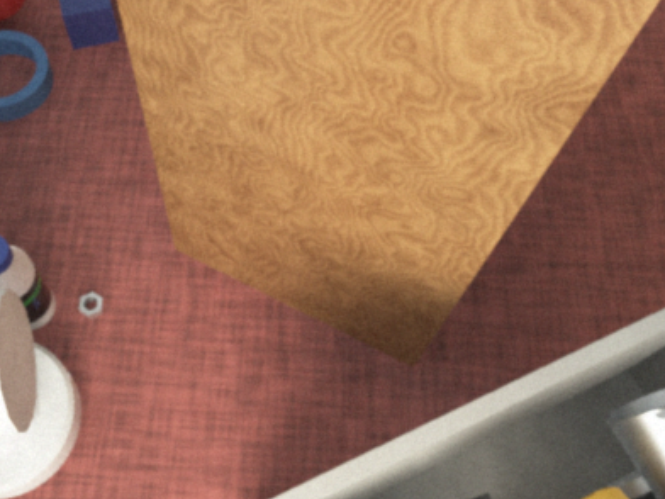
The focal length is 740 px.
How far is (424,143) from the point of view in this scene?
38.3cm

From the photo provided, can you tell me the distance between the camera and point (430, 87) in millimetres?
345

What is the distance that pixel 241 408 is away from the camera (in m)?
0.629

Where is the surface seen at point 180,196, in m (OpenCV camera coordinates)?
(-0.120, -0.042, 0.577)

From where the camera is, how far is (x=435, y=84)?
0.342 m

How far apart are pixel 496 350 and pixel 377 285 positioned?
0.576 feet

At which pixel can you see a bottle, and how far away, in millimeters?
(12,274), 559 millimeters

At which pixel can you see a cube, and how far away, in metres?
[87, 11], 0.732 metres

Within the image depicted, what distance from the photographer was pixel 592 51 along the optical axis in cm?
28.9

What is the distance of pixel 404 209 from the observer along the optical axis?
0.445 m

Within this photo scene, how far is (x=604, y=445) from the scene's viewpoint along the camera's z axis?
2.110 ft

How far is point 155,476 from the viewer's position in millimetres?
599

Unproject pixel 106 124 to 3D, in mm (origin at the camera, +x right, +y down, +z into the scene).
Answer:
(-231, -127, 736)
